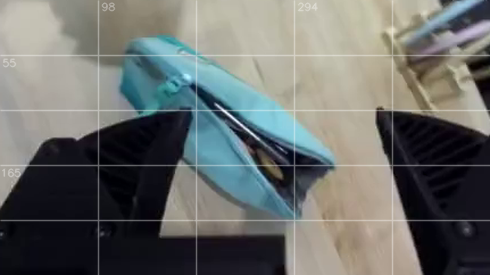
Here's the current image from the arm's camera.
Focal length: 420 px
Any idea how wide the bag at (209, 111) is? 100 mm
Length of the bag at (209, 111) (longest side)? 224 mm
